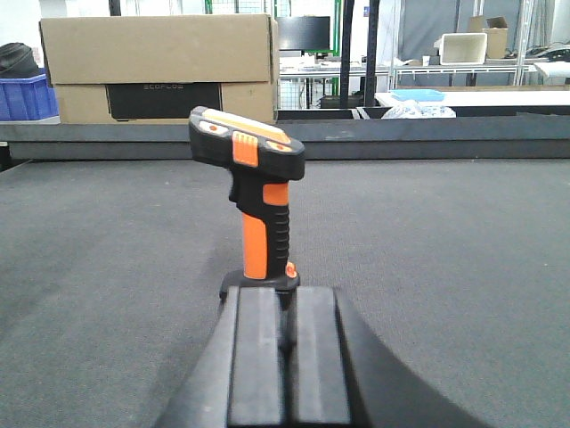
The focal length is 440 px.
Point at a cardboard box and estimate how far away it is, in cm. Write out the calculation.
Position in the image: (119, 69)
Opposite edges: (48, 70), (278, 68)
Apparent size = √((278 - 48)² + (70 - 68)²) = 230 px
Real size ≈ 49.5 cm
Depth = focal length · real size / apparent size = 440 · 49.5 / 230 = 94.7 cm
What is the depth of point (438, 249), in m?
0.54
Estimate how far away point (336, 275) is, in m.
0.48
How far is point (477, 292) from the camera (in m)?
0.44
